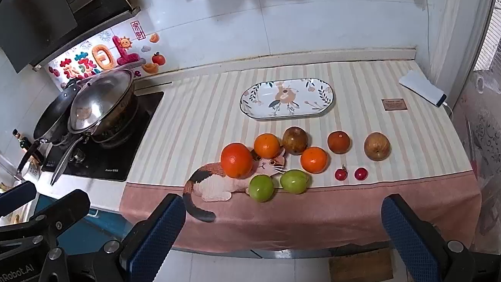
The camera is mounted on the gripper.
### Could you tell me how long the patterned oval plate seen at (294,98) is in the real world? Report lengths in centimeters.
28.3

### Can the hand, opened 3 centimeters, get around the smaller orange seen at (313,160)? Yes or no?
No

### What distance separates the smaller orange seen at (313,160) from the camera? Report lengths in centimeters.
53.1

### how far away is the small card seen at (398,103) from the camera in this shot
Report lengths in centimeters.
66.1

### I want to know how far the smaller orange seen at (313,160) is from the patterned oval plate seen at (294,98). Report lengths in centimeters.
25.3

